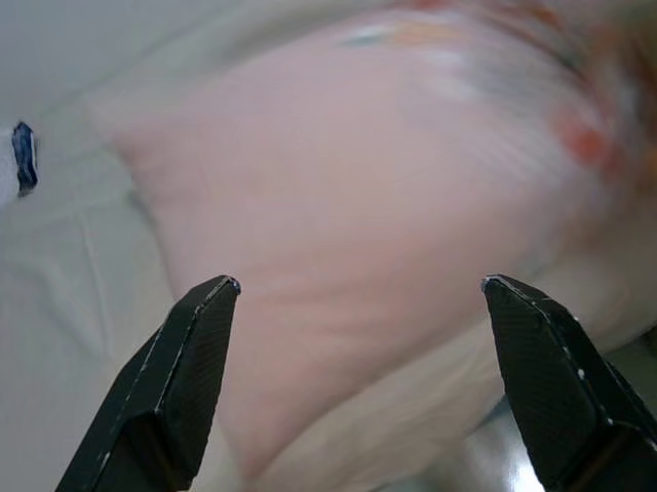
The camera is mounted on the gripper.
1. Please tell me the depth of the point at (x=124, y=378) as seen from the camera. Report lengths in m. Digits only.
0.07
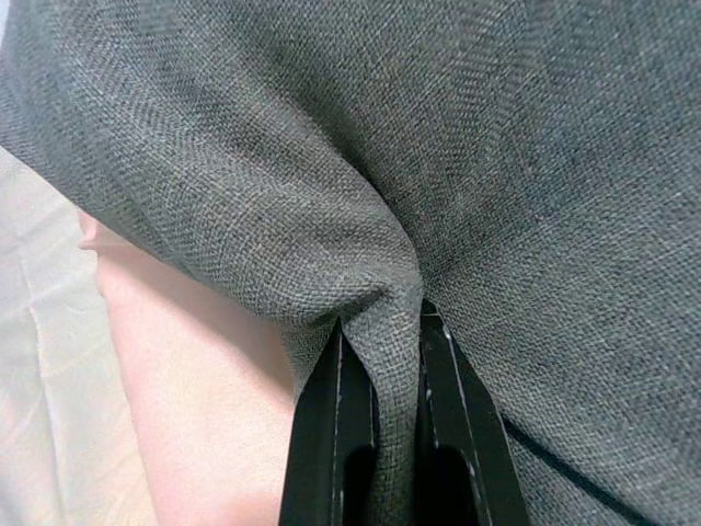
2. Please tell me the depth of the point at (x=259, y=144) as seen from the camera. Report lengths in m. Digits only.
0.08
